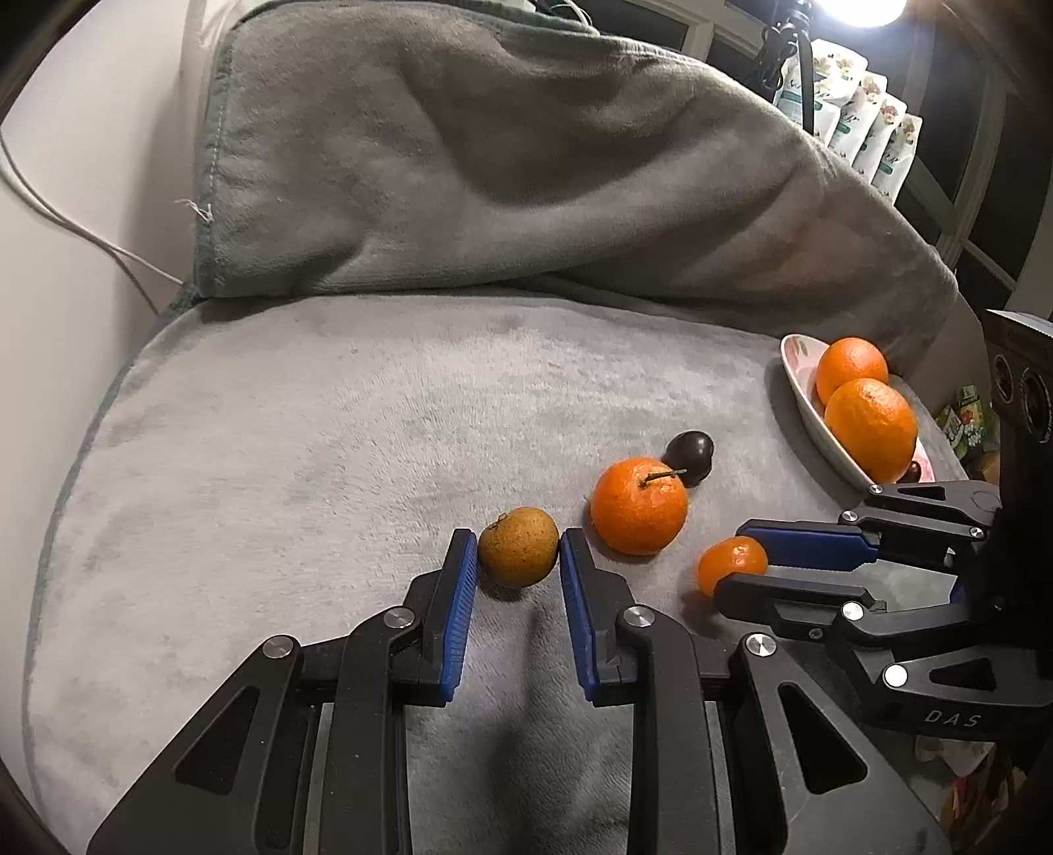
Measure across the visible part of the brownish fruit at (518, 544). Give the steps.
Actual size ≈ 2.4 cm
Opposite edges: (507, 511), (532, 585)
Size in the image = √((532 - 507)² + (585 - 511)²) = 78 px
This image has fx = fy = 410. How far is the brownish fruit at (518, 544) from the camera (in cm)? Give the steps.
Distance from the camera = focal length · actual size / size in the image = 410 · 2.4 / 78 = 12.6 cm
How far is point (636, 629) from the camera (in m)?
0.07
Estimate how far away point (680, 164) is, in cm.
20.6
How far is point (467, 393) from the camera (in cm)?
18.6
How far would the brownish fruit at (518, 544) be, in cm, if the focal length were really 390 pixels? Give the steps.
Distance from the camera = focal length · actual size / size in the image = 390 · 2.4 / 78 = 12.0 cm
